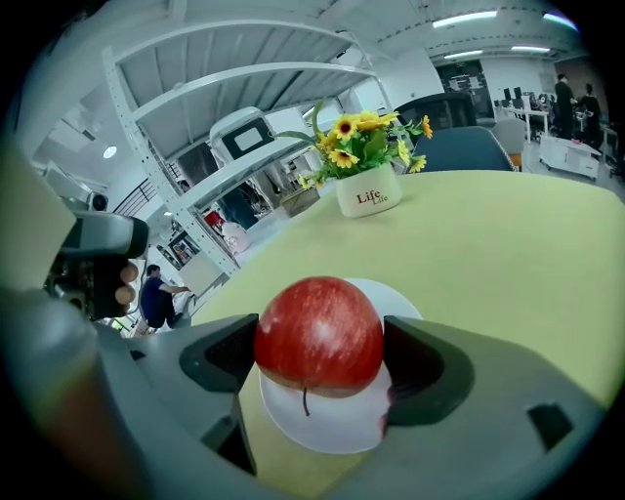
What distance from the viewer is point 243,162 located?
515 millimetres

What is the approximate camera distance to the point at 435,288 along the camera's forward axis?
113mm

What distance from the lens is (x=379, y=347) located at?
0.208 feet

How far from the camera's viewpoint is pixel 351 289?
0.248ft

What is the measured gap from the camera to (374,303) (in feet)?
0.420

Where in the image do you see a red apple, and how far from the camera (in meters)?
[319, 336], 0.057 meters

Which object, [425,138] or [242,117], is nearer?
[425,138]

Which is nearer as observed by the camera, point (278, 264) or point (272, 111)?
point (278, 264)

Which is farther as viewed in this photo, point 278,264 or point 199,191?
point 199,191

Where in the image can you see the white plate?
[332,419]

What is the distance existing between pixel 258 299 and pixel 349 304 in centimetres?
20.4

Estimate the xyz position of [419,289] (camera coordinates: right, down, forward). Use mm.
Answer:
(97, 40, 121)

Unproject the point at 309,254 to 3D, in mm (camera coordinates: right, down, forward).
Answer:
(-13, 13, 256)

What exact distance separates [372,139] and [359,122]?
3.0 cm

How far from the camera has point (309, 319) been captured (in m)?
0.061

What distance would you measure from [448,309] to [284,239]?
0.332m

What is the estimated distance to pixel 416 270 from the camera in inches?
5.41

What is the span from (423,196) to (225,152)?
0.802 metres

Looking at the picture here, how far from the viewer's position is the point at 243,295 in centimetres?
25.6
